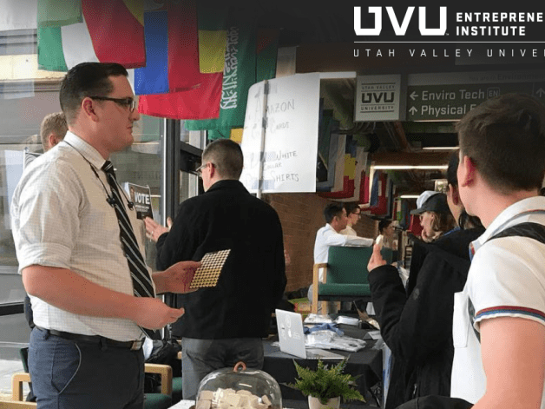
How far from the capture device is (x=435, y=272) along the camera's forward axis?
2029 mm

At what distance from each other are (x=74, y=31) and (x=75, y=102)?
1.43 meters

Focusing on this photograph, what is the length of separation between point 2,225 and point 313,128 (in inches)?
102

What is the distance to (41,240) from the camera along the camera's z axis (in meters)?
1.90

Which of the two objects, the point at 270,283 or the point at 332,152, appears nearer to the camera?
the point at 270,283

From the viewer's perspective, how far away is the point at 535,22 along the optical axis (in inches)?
251

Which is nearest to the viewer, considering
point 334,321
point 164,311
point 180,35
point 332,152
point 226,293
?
point 164,311

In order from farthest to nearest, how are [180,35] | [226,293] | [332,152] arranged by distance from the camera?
1. [332,152]
2. [180,35]
3. [226,293]

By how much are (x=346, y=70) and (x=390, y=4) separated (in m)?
1.15

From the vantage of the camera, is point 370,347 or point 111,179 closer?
point 111,179

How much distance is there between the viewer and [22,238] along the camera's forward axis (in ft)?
6.35

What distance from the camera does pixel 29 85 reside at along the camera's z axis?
4.26 metres

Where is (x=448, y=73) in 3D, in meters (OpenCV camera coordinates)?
(1.92, -1.43, 7.29)

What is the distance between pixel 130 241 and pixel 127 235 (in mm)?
27

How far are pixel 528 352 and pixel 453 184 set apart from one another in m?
1.49

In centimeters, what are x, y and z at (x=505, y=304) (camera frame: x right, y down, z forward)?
(36, 15, 103)

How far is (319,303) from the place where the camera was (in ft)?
26.2

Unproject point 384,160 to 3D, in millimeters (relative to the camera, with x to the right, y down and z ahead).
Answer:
(2433, -969, 14500)

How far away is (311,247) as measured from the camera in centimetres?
1155

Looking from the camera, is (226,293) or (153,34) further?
(153,34)

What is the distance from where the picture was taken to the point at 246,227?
350 cm

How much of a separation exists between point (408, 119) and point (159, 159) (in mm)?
2789

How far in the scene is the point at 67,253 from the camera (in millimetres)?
1927
